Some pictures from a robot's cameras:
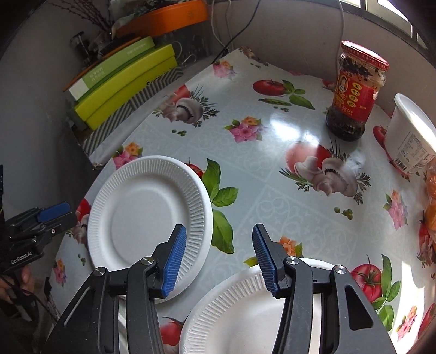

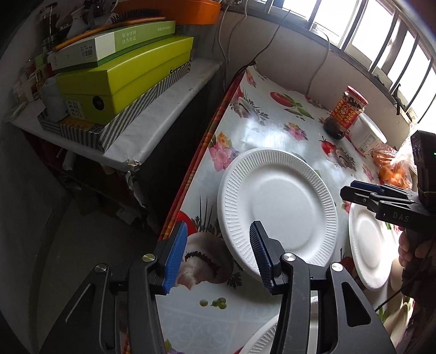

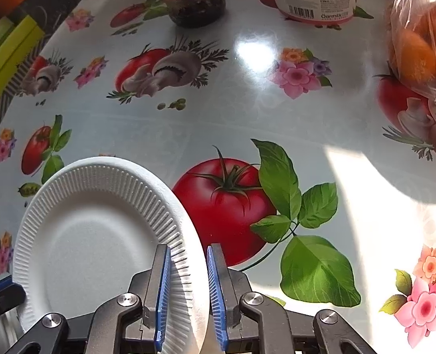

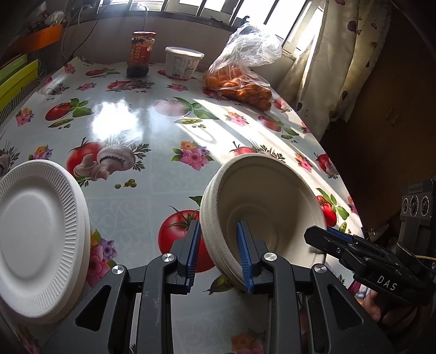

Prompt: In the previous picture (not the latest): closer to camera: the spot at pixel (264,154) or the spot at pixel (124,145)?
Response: the spot at pixel (264,154)

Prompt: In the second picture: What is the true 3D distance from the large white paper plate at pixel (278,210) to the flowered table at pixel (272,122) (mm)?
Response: 181 millimetres

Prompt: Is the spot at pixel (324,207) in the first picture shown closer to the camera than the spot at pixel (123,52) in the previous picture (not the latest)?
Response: yes

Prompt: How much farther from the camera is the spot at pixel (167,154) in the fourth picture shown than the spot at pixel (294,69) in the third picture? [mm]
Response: 46 millimetres

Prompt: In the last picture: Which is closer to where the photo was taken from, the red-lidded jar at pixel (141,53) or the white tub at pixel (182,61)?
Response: the red-lidded jar

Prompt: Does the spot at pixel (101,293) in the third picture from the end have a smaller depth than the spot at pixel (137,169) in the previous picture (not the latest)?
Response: yes

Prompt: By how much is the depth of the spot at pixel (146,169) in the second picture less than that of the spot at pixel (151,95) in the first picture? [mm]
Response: 79 millimetres

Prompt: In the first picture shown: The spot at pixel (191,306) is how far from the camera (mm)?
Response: 129 millimetres

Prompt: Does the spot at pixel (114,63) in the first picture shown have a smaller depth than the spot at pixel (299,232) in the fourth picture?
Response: no

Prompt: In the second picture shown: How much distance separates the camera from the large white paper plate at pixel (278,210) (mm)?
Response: 193 millimetres

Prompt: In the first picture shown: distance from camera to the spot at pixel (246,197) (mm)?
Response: 175 millimetres

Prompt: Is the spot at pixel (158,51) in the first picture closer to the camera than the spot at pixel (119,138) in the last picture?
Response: no

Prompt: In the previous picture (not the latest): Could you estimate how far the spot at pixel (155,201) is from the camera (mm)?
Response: 133 millimetres

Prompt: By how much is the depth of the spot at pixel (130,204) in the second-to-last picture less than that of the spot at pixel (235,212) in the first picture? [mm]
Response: 28 millimetres

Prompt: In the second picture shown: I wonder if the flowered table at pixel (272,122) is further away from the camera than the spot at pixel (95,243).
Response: no

